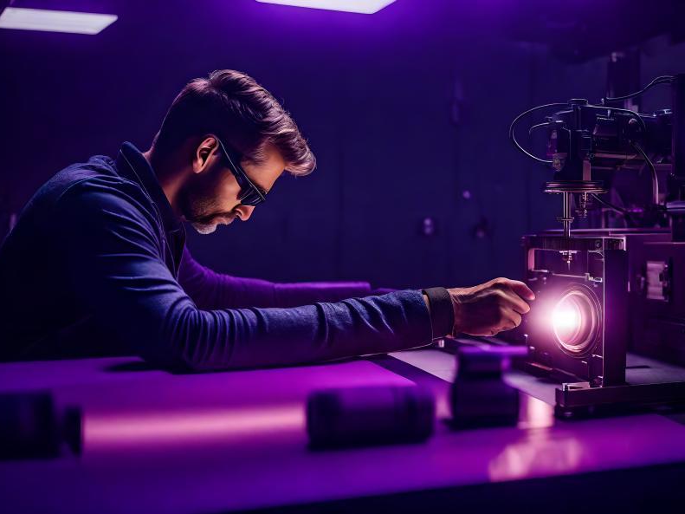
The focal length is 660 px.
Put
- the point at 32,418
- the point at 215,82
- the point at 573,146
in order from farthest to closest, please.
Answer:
the point at 215,82, the point at 573,146, the point at 32,418

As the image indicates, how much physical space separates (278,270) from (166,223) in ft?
8.78

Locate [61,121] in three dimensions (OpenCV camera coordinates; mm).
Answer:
(-1607, -771, 3780)

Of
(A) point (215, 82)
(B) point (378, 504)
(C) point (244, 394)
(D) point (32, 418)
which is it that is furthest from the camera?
(A) point (215, 82)

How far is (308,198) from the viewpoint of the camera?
13.9 ft

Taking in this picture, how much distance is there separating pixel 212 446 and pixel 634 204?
1479 millimetres

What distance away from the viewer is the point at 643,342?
1543 mm

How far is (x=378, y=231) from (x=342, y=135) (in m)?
0.67

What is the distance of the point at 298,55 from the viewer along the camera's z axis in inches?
164

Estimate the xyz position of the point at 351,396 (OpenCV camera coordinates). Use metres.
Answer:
(0.01, 0.18, 0.88)

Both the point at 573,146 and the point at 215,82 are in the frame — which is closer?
the point at 573,146

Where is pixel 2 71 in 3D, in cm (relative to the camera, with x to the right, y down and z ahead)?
(-189, -103, 368)

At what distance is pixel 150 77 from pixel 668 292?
10.7ft

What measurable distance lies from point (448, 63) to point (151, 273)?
149 inches

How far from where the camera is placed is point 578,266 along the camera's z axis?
1205mm

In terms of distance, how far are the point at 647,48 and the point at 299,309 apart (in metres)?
3.94

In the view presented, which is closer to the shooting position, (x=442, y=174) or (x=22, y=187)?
(x=22, y=187)

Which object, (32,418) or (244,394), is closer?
(32,418)

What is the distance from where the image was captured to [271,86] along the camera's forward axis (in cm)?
413

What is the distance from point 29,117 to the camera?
3740 mm

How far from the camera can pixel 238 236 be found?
4.07 m

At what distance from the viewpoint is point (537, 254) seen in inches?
54.3

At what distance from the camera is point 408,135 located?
443 cm
